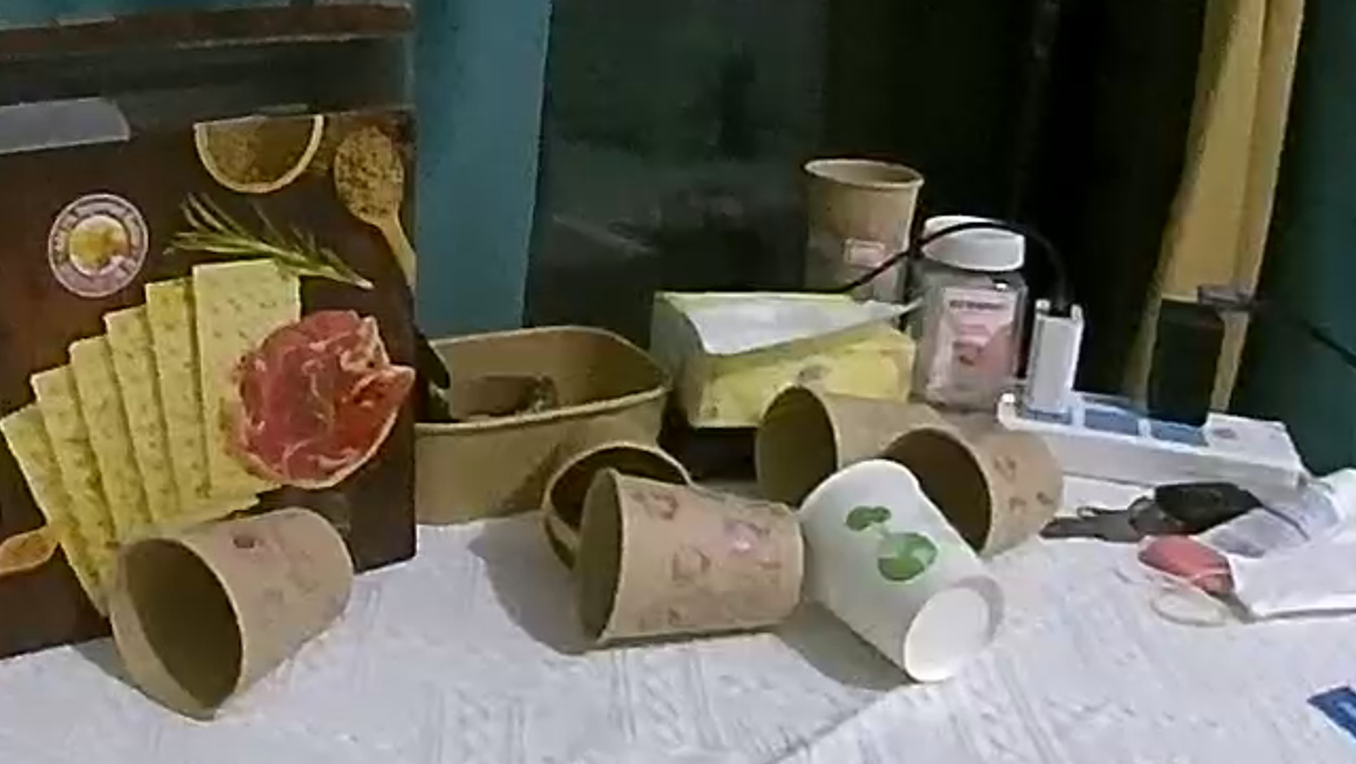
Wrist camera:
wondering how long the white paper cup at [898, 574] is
9.8 centimetres.

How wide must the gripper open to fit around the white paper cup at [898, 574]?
6.0 centimetres.

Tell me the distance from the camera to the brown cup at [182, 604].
51.7 centimetres.

